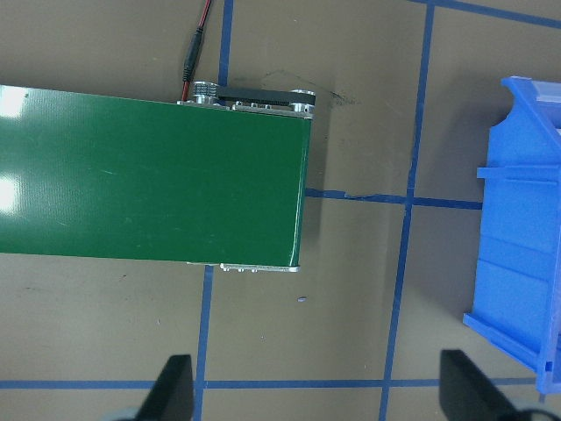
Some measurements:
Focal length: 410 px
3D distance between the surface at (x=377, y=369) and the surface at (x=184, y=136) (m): 0.37
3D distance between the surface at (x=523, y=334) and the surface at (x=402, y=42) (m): 0.36
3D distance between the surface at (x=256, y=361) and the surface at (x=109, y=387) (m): 0.17
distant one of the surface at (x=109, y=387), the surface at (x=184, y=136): surface at (x=109, y=387)
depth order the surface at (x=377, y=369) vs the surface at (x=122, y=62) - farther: surface at (x=377, y=369)
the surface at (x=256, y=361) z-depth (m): 0.49
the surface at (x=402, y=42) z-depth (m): 0.48
